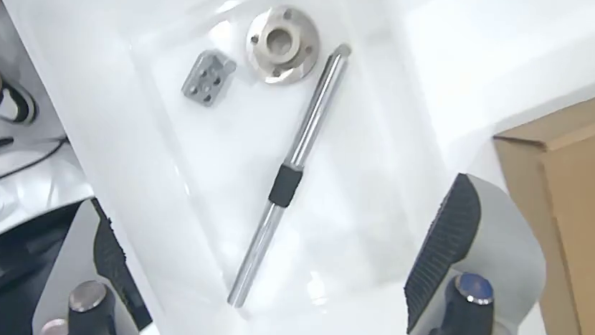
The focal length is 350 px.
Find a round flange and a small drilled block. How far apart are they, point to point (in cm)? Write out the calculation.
Round flange: at (279, 46), depth: about 26.7 cm
Small drilled block: at (207, 79), depth: about 27.5 cm
Gap across the image: about 6.2 cm
Depth gap = 27.5 - 26.7 = 0.8 cm
Straight-line distance = sqrt(gap across the image^2 + depth gap^2) = sqrt(6.2^2 + 0.8^2) = 6.3 cm
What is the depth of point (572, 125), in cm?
20.8
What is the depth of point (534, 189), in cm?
21.8
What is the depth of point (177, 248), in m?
0.312
